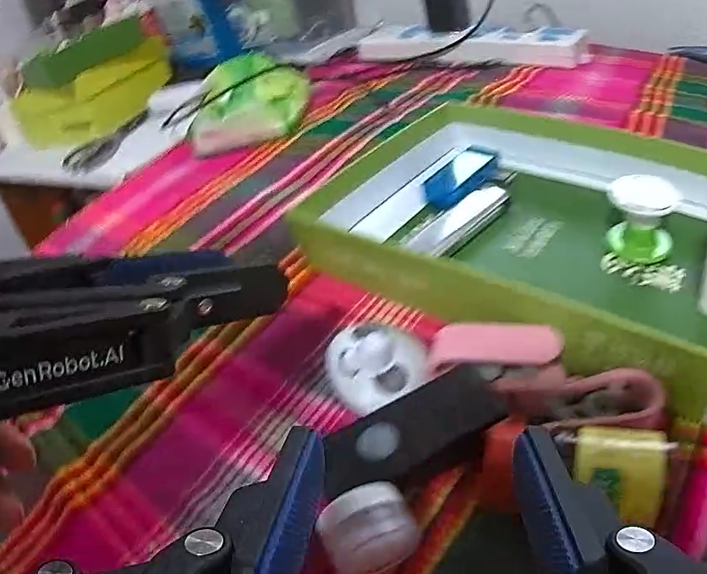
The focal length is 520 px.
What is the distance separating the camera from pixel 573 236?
0.244 m

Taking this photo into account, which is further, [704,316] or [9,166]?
[9,166]

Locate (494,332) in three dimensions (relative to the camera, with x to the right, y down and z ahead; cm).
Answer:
(5.0, 1.6, 18.2)

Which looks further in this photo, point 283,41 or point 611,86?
point 283,41

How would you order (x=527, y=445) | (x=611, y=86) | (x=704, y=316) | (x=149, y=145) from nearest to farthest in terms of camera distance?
(x=527, y=445)
(x=704, y=316)
(x=611, y=86)
(x=149, y=145)

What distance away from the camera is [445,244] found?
24.7 centimetres

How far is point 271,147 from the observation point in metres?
0.423

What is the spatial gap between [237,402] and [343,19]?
0.726m

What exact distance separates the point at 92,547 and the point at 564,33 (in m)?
0.567

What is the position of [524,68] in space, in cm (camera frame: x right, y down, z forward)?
(16.3, -21.7, 46.1)

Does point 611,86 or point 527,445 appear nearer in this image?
point 527,445

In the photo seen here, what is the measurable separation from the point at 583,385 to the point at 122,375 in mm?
141

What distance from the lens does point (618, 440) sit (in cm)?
12.8

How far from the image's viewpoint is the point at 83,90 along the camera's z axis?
0.563 meters

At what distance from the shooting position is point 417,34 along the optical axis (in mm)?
545

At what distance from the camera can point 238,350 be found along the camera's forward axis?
0.788ft

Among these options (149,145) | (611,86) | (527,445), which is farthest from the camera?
(149,145)

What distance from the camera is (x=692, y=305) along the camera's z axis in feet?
0.628

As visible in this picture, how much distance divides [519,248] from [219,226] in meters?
0.195

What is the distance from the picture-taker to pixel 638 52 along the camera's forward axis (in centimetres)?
46.8

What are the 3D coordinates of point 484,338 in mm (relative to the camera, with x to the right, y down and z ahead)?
(47, 18, 182)

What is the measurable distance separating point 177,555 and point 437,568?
3.84 inches

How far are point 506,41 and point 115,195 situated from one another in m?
0.404
